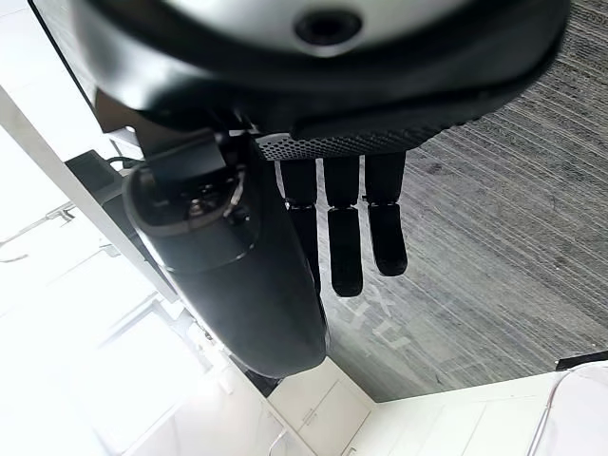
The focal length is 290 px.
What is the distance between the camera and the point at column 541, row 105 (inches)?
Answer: roughly 23.2 inches
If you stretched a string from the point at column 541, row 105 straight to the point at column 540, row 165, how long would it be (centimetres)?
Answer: roughly 13.5 centimetres
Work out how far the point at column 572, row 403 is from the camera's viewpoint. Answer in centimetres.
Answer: roughly 74.2 centimetres
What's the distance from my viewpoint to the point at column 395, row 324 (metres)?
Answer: roughly 1.552 metres
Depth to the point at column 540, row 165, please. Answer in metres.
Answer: roughly 0.655 metres
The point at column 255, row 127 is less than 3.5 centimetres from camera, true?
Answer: no
